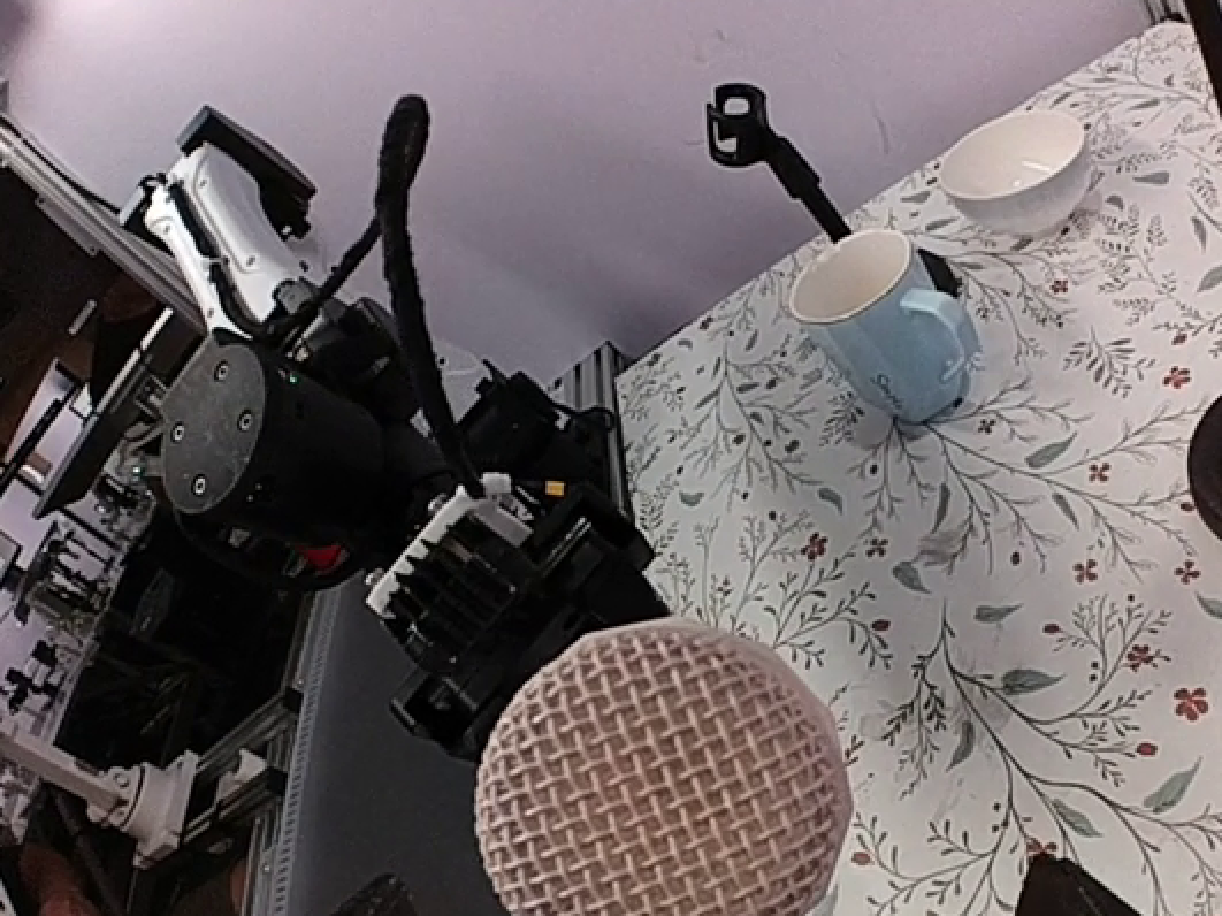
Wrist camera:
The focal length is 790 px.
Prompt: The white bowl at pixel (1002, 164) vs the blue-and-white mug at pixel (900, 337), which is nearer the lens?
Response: the blue-and-white mug

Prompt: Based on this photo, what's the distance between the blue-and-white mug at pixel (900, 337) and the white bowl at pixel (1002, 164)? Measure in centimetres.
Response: ~23.5 cm

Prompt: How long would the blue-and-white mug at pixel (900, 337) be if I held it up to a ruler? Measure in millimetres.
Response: ~126 mm

